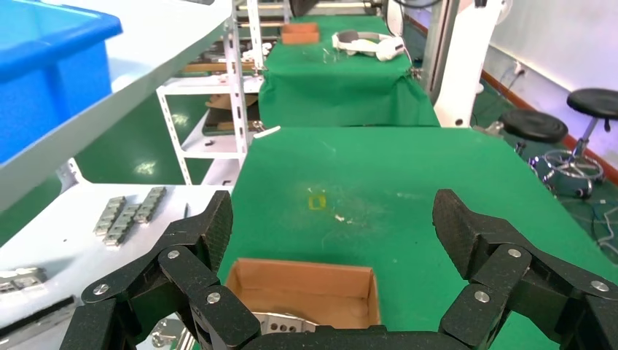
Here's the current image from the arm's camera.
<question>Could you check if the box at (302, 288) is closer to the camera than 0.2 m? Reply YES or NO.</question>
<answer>NO.</answer>
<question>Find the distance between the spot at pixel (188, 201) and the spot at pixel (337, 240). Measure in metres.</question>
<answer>Approx. 0.416 m.</answer>
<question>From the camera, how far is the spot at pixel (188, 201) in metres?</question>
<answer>Approx. 0.748 m.</answer>
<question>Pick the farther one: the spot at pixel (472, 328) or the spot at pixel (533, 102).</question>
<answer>The spot at pixel (533, 102).</answer>
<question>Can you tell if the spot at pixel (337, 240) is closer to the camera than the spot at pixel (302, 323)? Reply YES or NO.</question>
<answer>NO.</answer>
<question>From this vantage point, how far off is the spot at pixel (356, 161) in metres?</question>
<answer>Approx. 0.673 m.</answer>
